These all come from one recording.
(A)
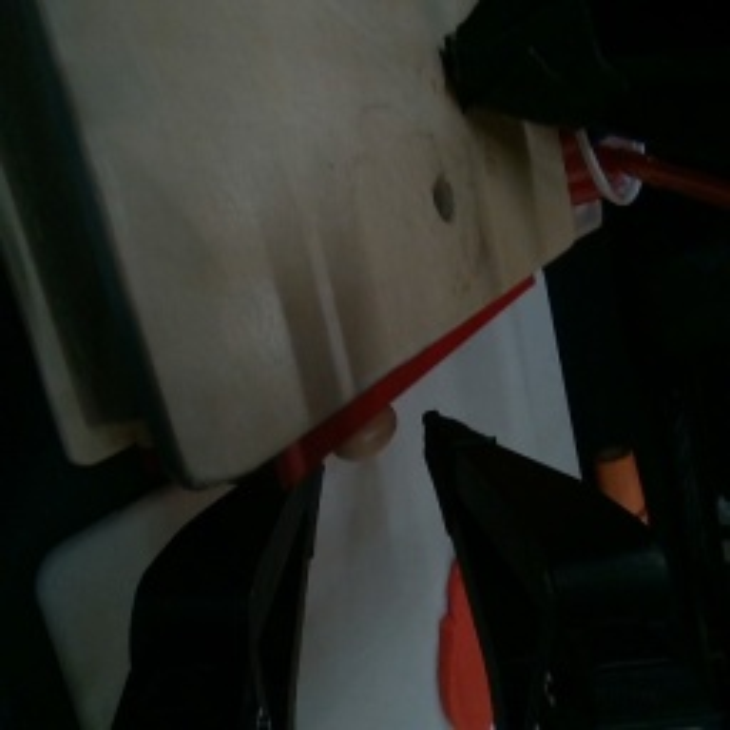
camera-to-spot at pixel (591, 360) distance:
0.395m.
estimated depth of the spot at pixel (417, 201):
0.101m.
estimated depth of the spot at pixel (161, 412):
0.065m.
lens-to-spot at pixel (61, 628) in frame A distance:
0.132m.
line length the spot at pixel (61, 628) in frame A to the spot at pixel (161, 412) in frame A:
0.106m.
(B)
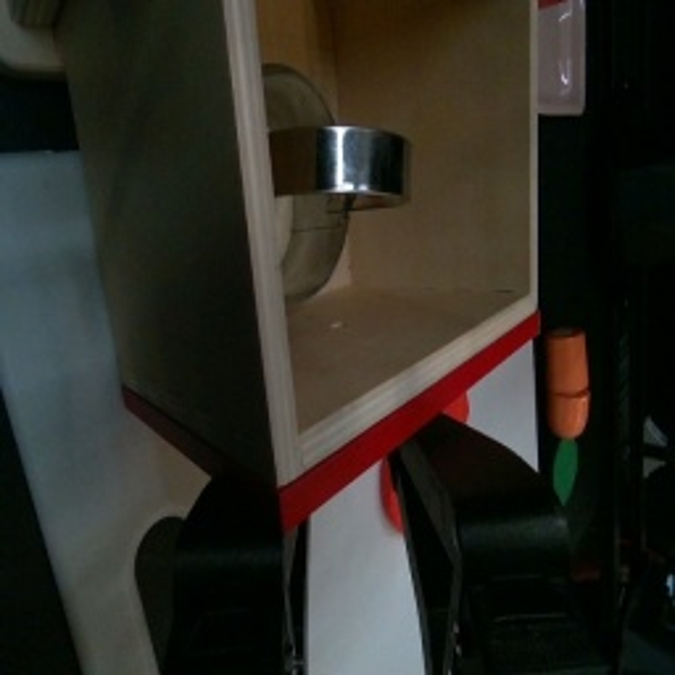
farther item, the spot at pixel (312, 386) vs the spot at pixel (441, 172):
The spot at pixel (441, 172).
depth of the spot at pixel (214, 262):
0.074m.
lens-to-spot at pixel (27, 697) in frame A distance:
0.127m.
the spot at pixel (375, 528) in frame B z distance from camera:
0.216m.
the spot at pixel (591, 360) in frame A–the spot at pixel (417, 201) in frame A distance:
0.350m.
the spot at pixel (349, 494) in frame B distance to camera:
0.202m.
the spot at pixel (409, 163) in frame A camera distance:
0.100m.
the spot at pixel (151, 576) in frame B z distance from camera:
0.142m.
